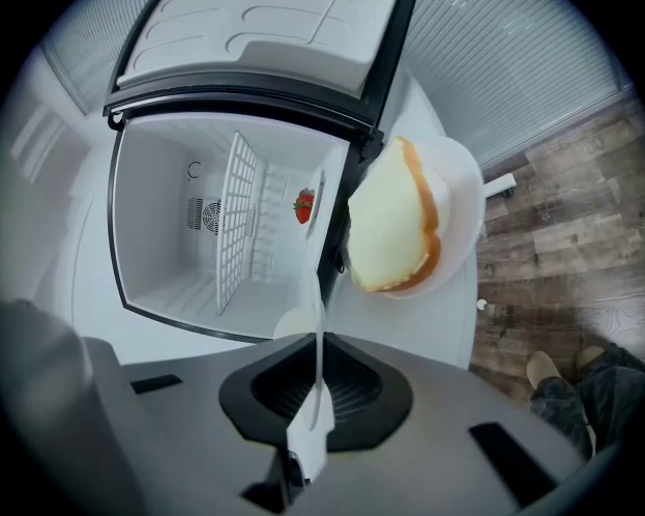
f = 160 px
Input: From this vantage point, how far off is the sponge slice at [391, 219]?
[A] 252 mm
[B] 117 mm
Output: B
Input: Answer this for the image: the point at [313, 166] closer to the camera than the point at [422, 250]?
[A] No
[B] Yes
Output: A
Input: Less than 200 mm between the lens and the point at [226, 203]?
[A] Yes
[B] No
Output: B
Input: Please give distance of the point at [352, 355] from the sponge slice at [391, 219].
[A] 102 mm
[B] 29 mm
[C] 15 mm
[D] 54 mm
Output: A
Input: which one closer to camera, the point at [342, 140] or the point at [352, 355]?
[A] the point at [342, 140]
[B] the point at [352, 355]
Output: B
Input: Checking: how far is the point at [313, 166] from the point at [324, 156]?
[A] 49 mm
[B] 81 mm
Output: B
